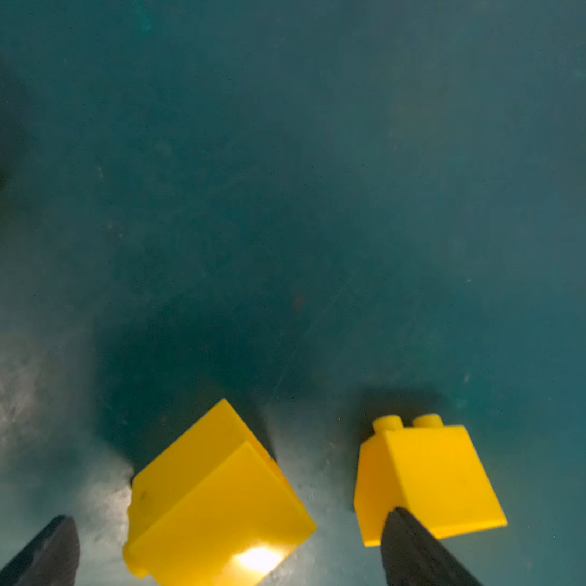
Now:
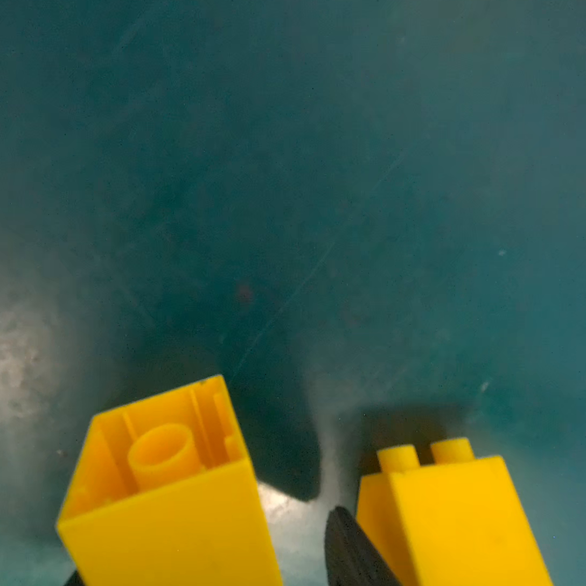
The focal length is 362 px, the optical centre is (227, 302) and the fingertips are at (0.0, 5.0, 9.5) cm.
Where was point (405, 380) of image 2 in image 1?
[407, 371]
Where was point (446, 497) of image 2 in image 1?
[425, 450]
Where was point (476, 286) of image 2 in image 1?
[453, 303]
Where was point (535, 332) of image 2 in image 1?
[497, 338]
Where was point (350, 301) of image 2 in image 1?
[369, 310]
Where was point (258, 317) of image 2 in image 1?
[306, 319]
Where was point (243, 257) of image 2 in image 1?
[298, 276]
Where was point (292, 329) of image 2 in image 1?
[329, 329]
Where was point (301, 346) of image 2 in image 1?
[336, 341]
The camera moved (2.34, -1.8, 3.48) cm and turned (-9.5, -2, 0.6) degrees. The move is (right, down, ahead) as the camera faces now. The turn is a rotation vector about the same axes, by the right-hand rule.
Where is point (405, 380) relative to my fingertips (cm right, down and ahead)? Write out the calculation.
In image 1: (407, 371)
Lens distortion: small
With the camera's turn undone = (407, 371) rotated by (9.5, 2, -0.6) degrees = (420, 309)
Shift in y = 309 - 380 = -71 px
Pixels from centre = 309 - 302 = 7 px
Depth = (focal length · move down - pixels from centre · move ahead) / shift = (362 · (-1.8) - 7 · 3.48) / (-71) = (-651.6 - 24.36) / (-71) = -675.96 / (-71) = 9.5 cm
Right of the camera ≈ 4.7 cm
Down from the camera ≈ 1.9 cm
From the fingertips = (right, down, depth) - fingertips = (4.7, 1.9, 9.5) - (0.0, 5.0, 9.5) = (4.7, -3.1, 0.0) cm
Would the fingertips close on that exact spot? no
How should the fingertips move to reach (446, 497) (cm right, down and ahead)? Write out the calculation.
In image 1: (425, 450)
Lens distortion: small
With the camera's turn undone = (425, 450) rotated by (9.5, 2, -0.6) degrees = (432, 384)
Shift in y = 384 - 497 = -113 px
Pixels from centre = 384 - 302 = 82 px
Depth = (focal length · move down - pixels from centre · move ahead) / shift = (362 · (-1.8) - 82 · 3.48) / (-113) = (-651.6 - 285.36) / (-113) = -936.96 / (-113) = 8.3 cm
Right of the camera ≈ 5.0 cm
Down from the camera ≈ 4.2 cm
From the fingertips = (right, down, depth) - fingertips = (5.0, 4.2, 8.3) - (0.0, 5.0, 9.5) = (5.0, -0.8, -1.2) cm
Would the fingertips close on that exact spot? no
